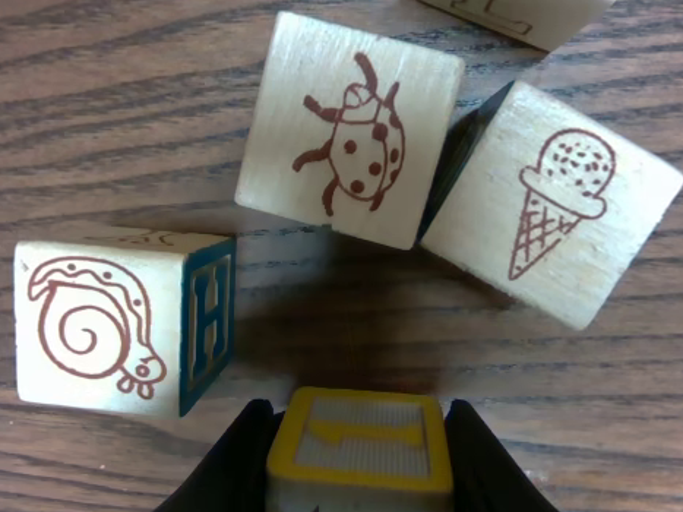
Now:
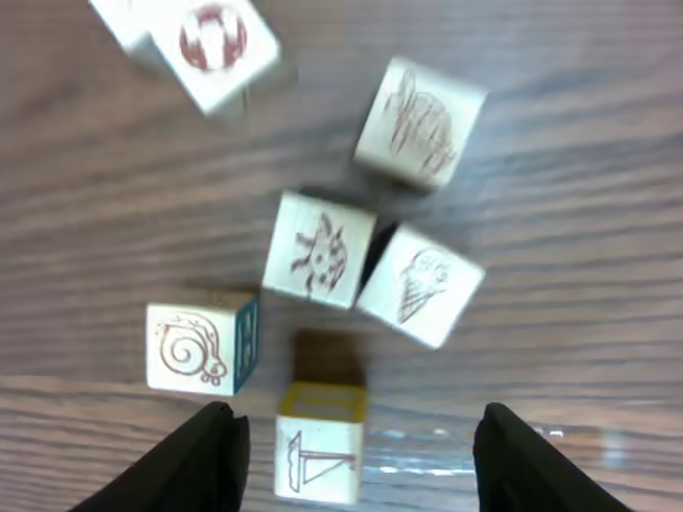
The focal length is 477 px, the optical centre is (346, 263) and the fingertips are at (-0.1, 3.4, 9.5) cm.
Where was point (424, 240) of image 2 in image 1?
[564, 111]
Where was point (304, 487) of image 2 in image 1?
out of view
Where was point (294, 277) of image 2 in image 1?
[299, 186]
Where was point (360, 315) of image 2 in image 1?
[429, 265]
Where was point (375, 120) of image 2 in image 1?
out of view
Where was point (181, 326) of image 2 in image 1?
[80, 285]
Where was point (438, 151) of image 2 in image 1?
out of view
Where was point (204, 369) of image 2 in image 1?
[122, 368]
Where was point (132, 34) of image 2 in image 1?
out of view
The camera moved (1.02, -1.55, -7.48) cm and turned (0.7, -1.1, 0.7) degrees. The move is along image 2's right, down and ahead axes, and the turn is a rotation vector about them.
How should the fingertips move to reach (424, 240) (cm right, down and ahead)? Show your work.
Same point in image 1: (564, 111)
Lens distortion: small
Corrected for the turn = (564, 111) rotated by (-0.7, 1.1, -0.7) degrees = (572, 113)
Shift in x = 572 - 424 = 148 px
Pixels from centre = 572 - 346 = 226 px
Depth = (focal length * move right - pixels from centre * move ahead) / shift = (477 * 1.02 - 226 * (-7.48)) / 148 = (486.54 - (-1690.48)) / 148 = 2177.02 / 148 = 14.7 cm
Right of the camera = (x - centre x) * depth / focal length = (424 - 346) * 14.7 / 477 = 2.4 cm
Down from the camera = (y - centre y) * depth / focal length = (240 - 263) * 14.7 / 477 = -0.7 cm
From the fingertips = (right, down, depth) - fingertips = (2.4, -0.7, 14.7) - (-0.1, 3.4, 9.5) = (2.5, -4.1, 5.2) cm
Between the fingers? no
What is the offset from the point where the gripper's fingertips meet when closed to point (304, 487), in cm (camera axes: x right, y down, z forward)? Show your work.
Same point in image 1: out of view, so can't triangulate
Depth ~ 16.0 cm
Right of the camera = (x - centre x) * depth / focal length = (304 - 346) * 16.0 / 477 = -1.4 cm
Down from the camera = (y - centre y) * depth / focal length = (487 - 263) * 16.0 / 477 = 7.5 cm
From the fingertips = (right, down, depth) - fingertips = (-1.4, 7.5, 16.0) - (-0.1, 3.4, 9.5) = (-1.3, 4.1, 6.5) cm
Between the fingers? no
